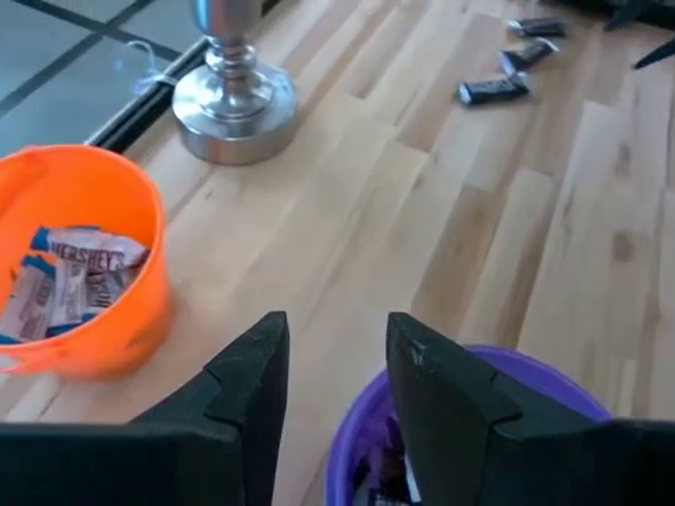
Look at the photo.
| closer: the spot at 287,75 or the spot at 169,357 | The spot at 169,357. |
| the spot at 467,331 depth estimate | 37.7 centimetres. |
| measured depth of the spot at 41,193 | 31.0 centimetres. |
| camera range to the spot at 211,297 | 37.2 centimetres. |
